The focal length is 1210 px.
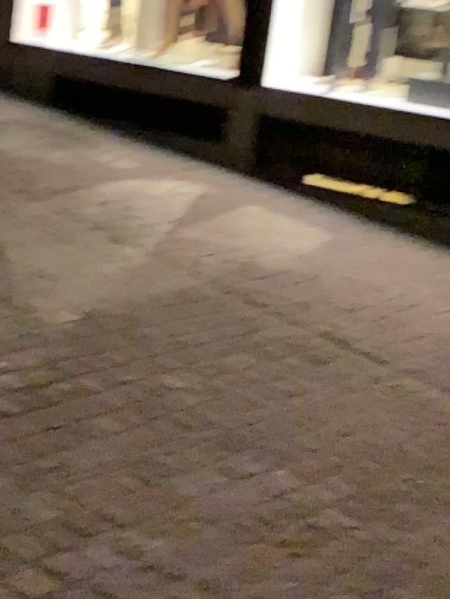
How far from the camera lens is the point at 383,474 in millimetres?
3670

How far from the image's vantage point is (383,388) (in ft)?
14.7

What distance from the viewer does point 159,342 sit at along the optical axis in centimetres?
428

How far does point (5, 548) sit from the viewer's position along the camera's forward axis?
8.62 feet

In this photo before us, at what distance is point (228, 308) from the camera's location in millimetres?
4897

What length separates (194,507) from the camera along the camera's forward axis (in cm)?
310
